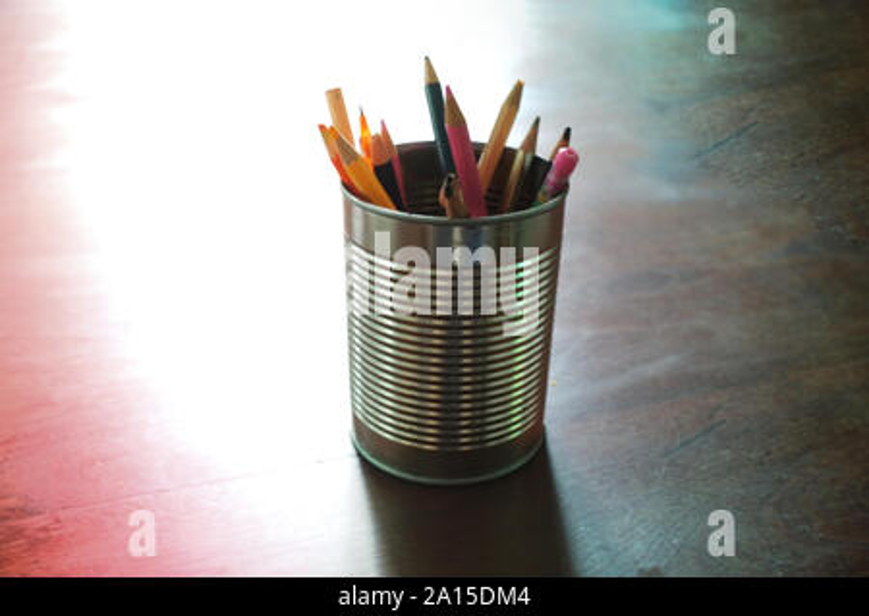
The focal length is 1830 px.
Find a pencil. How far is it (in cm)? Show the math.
Position in the image: (464, 157)
Edge pixels: (447, 87), (479, 217)
Apparent size = sqrt((479 - 447)**2 + (217 - 87)**2) = 134 px
True size ~ 4.5 cm
Distance from the camera = focal length * true size / apparent size = 1830 * 4.5 / 134 = 61.5 cm
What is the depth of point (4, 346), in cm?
75.0
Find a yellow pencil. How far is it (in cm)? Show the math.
Position in the image: (499, 138)
Edge pixels: (483, 194), (520, 80)
Apparent size = sqrt((520 - 483)**2 + (194 - 80)**2) = 120 px
True size ~ 4.2 cm
Distance from the camera = focal length * true size / apparent size = 1830 * 4.2 / 120 = 64.0 cm
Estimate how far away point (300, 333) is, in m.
0.77
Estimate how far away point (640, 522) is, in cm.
65.0
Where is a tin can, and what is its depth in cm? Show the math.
Position in the image: (464, 333)
Edge pixels: (433, 143), (445, 483)
Apparent size = sqrt((445 - 433)**2 + (483 - 143)**2) = 340 px
True size ~ 11.9 cm
Distance from the camera = focal length * true size / apparent size = 1830 * 11.9 / 340 = 64.0 cm
